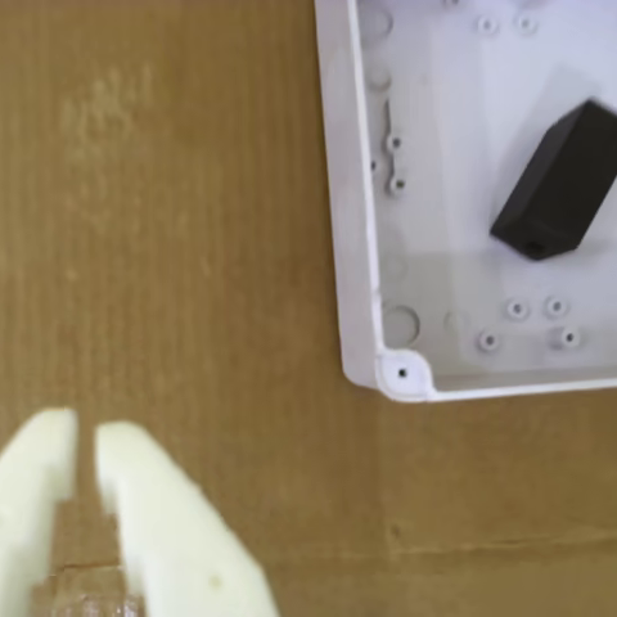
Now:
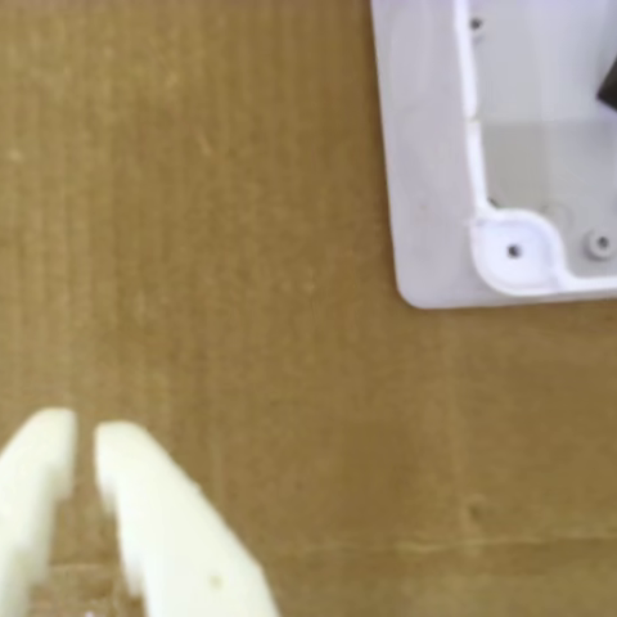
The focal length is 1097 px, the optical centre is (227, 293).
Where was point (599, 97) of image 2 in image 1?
[491, 232]
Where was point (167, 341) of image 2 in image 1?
[180, 409]
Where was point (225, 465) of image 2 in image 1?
[220, 498]
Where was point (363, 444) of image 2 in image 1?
[317, 483]
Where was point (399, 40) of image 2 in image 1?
[341, 201]
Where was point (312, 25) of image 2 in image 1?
[284, 178]
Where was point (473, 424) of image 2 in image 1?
[396, 469]
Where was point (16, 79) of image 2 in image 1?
[70, 218]
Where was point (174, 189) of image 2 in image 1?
[184, 299]
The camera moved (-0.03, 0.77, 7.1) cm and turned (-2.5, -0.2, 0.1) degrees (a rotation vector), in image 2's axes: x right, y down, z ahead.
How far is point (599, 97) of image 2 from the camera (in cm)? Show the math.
Same point in image 1: (491, 232)
Lens distortion: small
With the camera's turn undone = (491, 232) rotated by (2.5, 0.2, -0.1) degrees = (496, 183)
Parallax in x = 496 − 599 = -103 px
Pixels from centre = 496 − 227 = 269 px
Depth = (focal length × move right − pixels from centre × move ahead) / parallax = (1097 × (-0.03) − 269 × 7.1) / (-103) = (-32.91 − 1909.9) / (-103) = -1942.81 / (-103) = 18.9 cm
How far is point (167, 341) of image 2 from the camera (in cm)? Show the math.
Same point in image 1: (180, 409)
Lens distortion: small
With the camera's turn undone = (180, 409) rotated by (2.5, 0.2, -0.1) degrees = (184, 361)
Parallax in y = 361 − 341 = 20 px
Pixels from centre = 361 − 293 = 68 px
Depth = (focal length × move down − pixels from centre × move ahead) / parallax = (1097 × 0.77 − 68 × 7.1) / 20 = (844.69 − 482.8) / 20 = 361.89 / 20 = 18.1 cm
